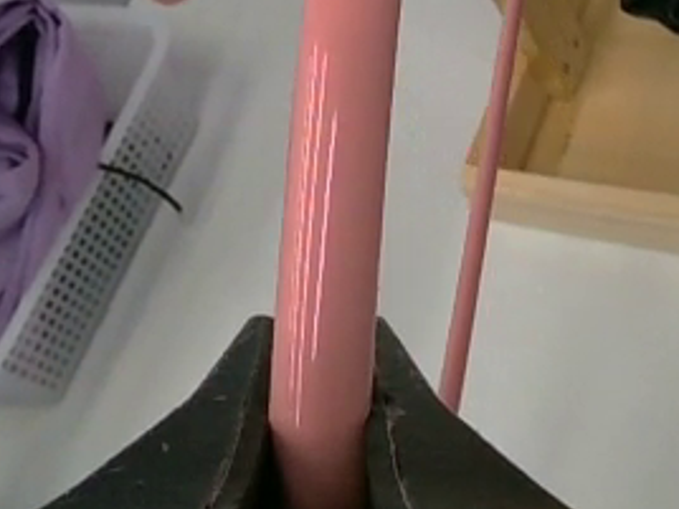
### How far into the scene is point x=315, y=224, counting from the camera, in cm? No need to be exact. Format: JSON
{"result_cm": 10}

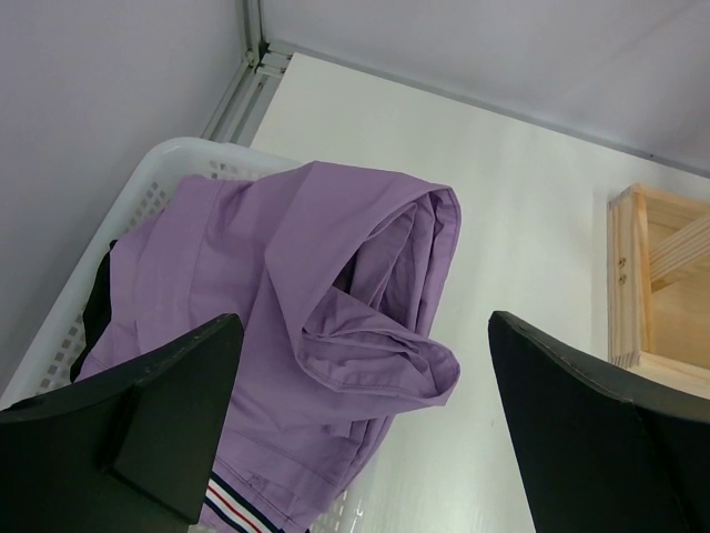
### How far into the scene is point x=301, y=106, counting from the camera, in cm? No need to be exact. Format: JSON
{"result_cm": 58}

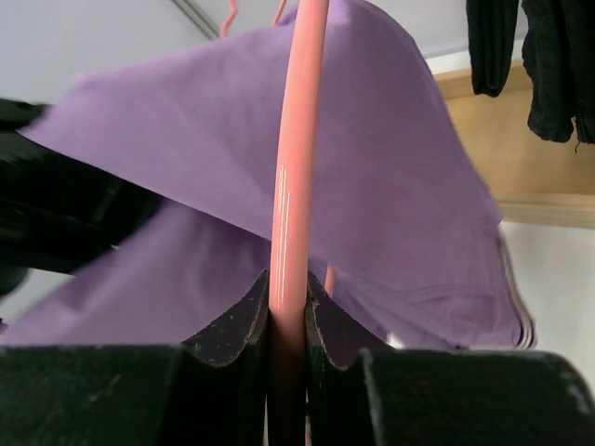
### How far into the scene is point x=487, y=64, counting from the camera, in cm? No need to be exact. Format: JSON
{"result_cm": 30}

